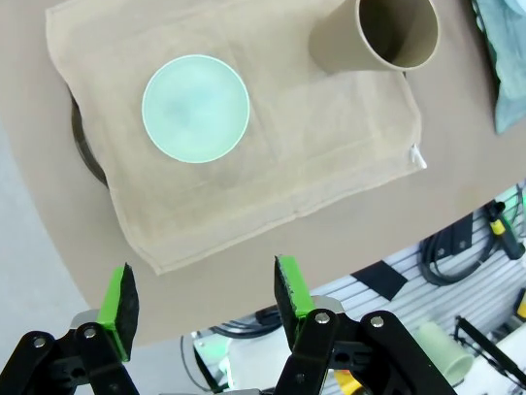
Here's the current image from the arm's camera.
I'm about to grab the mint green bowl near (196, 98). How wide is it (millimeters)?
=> 116 mm
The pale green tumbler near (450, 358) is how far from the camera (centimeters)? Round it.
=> 54 cm
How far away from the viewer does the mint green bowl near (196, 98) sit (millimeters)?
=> 396 mm
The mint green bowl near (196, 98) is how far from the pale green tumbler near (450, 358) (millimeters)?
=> 686 mm
